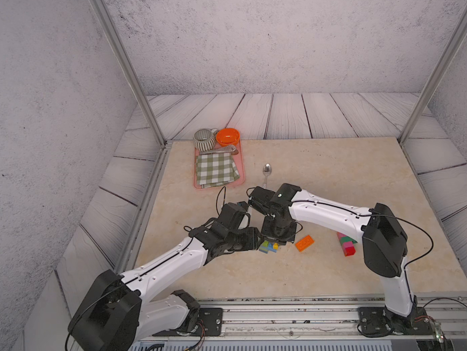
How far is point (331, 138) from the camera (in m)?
1.266
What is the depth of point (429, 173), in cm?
107.6
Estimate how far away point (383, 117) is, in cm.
118.1
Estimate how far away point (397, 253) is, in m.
0.508
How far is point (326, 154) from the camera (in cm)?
119.0
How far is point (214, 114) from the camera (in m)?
1.169
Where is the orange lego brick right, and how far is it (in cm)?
(304, 243), 90.3 cm
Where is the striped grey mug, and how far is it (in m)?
(204, 140), 1.137 m
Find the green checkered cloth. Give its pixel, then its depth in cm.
(217, 168), 111.8 cm
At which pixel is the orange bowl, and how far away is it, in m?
(226, 137), 1.207 m
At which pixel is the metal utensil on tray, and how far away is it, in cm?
(231, 149), 113.9 cm
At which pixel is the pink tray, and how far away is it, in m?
(238, 158), 1.157 m
